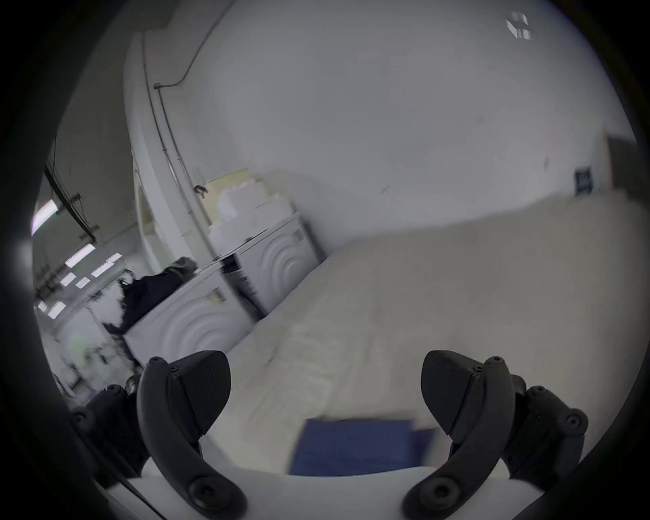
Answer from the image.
> What distance separates the point at (263,352) from the camera, in cm?
Somewhere near 61.5 centimeters.
> I want to know how far the point at (204,223) is from the camera. (in cm)
Close to 156.7 centimeters.
> Determine the distance from the point at (263,352) to the point at (283,294). (in cm)
Just about 49.3 centimeters.
> distance from camera to the point at (483,254), in cm?
52.5 centimeters.
> Please compare the point at (282,396) and the point at (242,155) and say which is nearer to the camera.
Pretty sure it's the point at (282,396).
> So how far away from us is the point at (364,113) in this picture, in cm?
Roughly 84.4 centimeters.
> In this image, is the point at (283,294) over 140 centimeters away from the camera?
No
> Kindly provide the distance between the point at (483,254) and the point at (282,396). (in cm)
It's about 77.8 centimeters.
